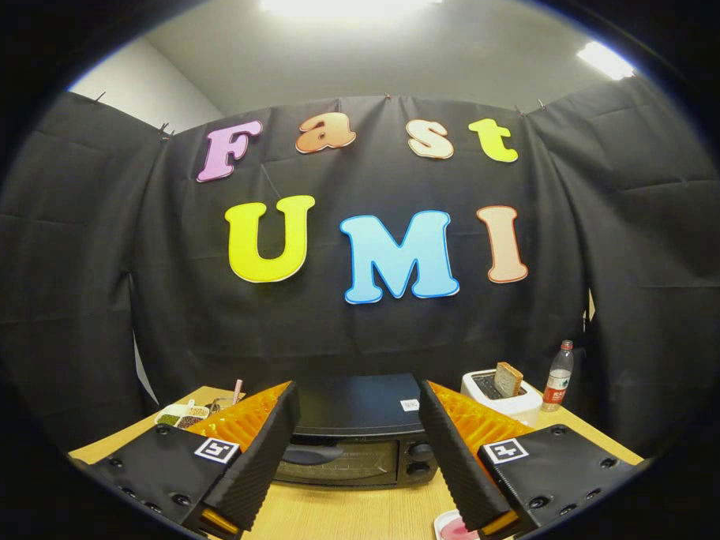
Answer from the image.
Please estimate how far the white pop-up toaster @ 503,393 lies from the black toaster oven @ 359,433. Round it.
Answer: 0.30 m
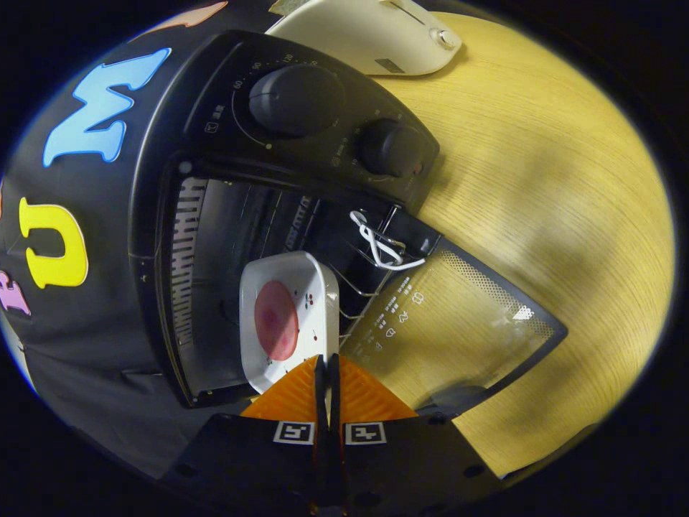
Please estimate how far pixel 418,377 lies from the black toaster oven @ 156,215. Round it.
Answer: 0.22 m
